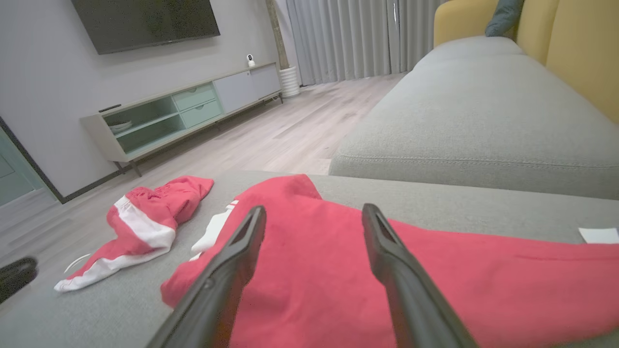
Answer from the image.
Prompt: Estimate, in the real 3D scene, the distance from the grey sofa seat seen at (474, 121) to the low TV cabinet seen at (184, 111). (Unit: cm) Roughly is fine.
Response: 217 cm

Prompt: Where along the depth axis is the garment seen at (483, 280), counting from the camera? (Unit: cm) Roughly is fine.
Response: 15 cm

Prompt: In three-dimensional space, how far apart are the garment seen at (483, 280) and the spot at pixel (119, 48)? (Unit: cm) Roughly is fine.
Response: 259 cm

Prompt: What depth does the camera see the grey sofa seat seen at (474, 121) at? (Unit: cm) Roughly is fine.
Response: 48 cm

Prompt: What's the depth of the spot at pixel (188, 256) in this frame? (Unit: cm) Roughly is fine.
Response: 29 cm

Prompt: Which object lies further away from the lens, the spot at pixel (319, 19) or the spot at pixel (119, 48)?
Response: the spot at pixel (319, 19)

